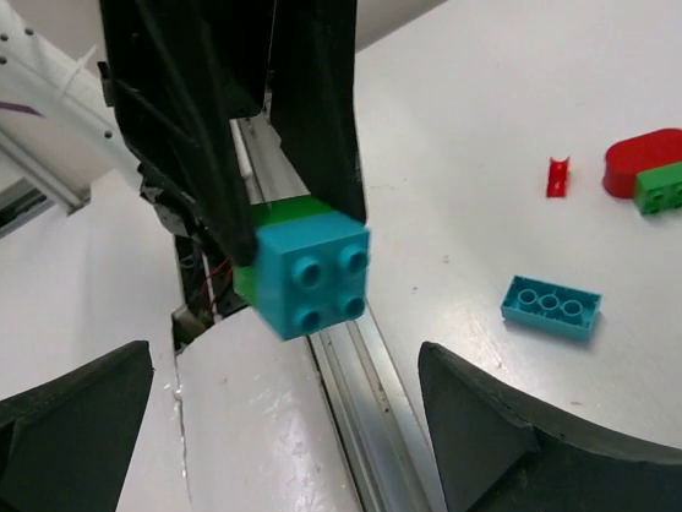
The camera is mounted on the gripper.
Suppose the square teal lego at (311,257) and the green lego at (660,184) were aligned directly in front of the lens, one behind the other. Which would hide the other, the green lego at (660,184) or the square teal lego at (311,257)?
Answer: The square teal lego
If you counted objects on each side of the photo's vertical midline, which side's count, left or right, would include the green lego at (660,184)?
Answer: Right
If the square teal lego at (311,257) tows the green lego at (660,184) behind it, which way is the pair heading in the image, left or right?
Answer: Left
Imagine walking toward the camera from a point far beyond both objects along its line of sight. Which would you reach second, the square teal lego at (311,257) or the green lego at (660,184)?
Answer: The square teal lego
